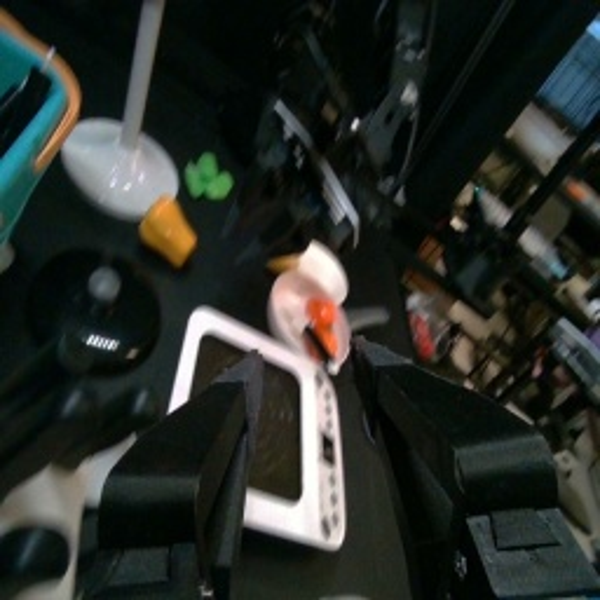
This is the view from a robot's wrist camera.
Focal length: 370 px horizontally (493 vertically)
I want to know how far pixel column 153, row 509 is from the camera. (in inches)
2.7
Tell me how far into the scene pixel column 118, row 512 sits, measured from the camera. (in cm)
6.9
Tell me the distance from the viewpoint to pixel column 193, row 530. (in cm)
6.8
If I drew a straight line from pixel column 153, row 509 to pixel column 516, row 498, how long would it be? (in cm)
7.0
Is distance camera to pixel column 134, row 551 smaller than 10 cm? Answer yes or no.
yes
